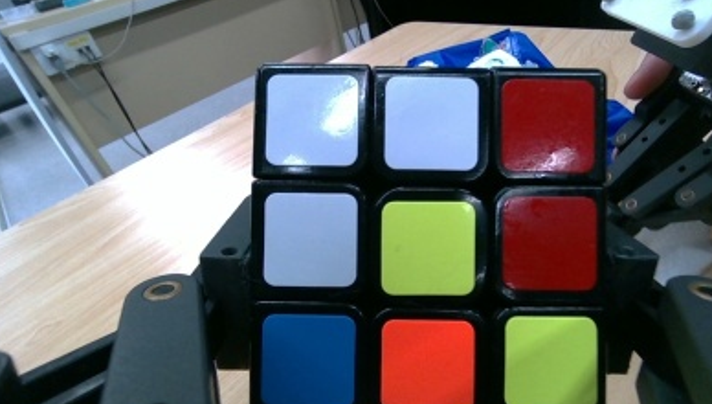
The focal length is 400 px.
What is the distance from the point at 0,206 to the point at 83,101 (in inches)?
46.03

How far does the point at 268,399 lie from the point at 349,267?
0.03 metres

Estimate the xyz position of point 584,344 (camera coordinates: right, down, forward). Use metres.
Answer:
(0.039, 0.025, 0.067)

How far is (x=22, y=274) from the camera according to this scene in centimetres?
31.9

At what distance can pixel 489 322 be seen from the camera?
0.07m

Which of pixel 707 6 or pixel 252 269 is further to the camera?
pixel 707 6

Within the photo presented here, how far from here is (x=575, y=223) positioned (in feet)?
0.23

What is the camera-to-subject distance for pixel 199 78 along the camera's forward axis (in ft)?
5.06

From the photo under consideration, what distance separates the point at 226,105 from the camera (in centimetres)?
175.3

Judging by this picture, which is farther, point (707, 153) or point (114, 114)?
point (114, 114)

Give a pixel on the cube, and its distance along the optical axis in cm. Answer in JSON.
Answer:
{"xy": [430, 239], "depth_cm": 7.1}

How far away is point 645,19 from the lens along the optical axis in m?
0.14

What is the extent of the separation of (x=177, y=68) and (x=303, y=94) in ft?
5.30

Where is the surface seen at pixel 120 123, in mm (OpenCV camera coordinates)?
(-828, -274, 1414)

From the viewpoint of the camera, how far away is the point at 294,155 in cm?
7.3

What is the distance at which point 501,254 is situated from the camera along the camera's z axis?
70 millimetres

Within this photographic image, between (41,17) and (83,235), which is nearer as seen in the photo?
(83,235)

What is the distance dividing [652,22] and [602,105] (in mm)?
108
